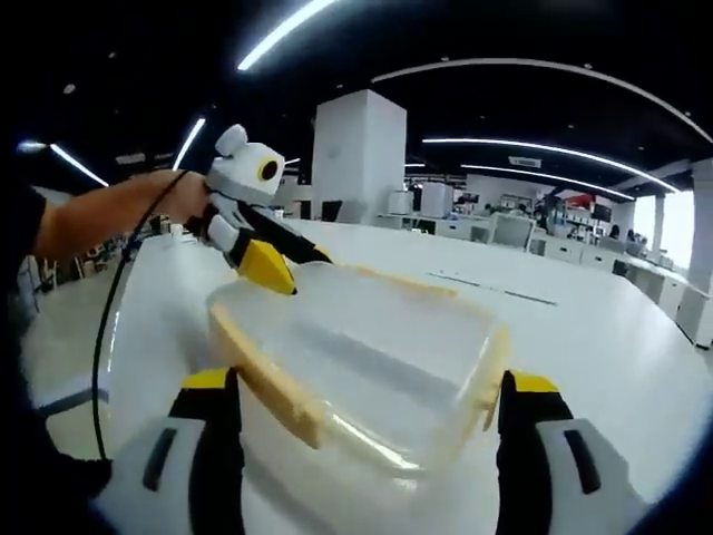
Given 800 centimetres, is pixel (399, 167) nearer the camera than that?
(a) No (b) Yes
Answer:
(b) Yes
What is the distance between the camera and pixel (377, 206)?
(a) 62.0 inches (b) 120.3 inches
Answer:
(b) 120.3 inches
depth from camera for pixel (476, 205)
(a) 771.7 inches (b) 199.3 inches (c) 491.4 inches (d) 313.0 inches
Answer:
(b) 199.3 inches
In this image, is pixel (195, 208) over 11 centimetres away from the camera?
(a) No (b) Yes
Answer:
(b) Yes
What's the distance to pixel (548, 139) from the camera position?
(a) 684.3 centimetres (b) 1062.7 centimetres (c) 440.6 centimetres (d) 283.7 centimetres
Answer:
(d) 283.7 centimetres
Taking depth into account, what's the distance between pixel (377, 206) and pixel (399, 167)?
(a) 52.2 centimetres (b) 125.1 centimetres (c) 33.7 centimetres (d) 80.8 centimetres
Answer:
(d) 80.8 centimetres
